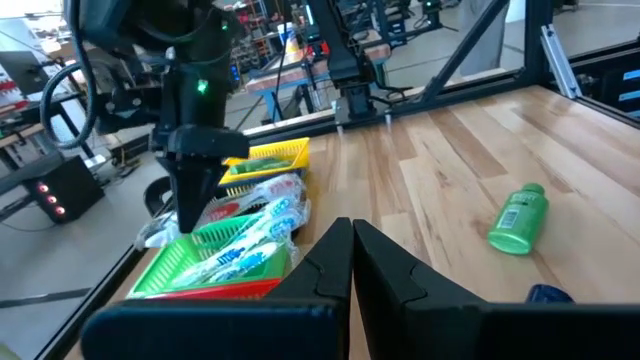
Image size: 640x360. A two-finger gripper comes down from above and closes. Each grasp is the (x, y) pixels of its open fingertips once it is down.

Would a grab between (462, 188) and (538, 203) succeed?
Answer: No

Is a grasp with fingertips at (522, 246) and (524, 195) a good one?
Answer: No

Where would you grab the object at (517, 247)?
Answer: [[492, 215], [556, 227]]

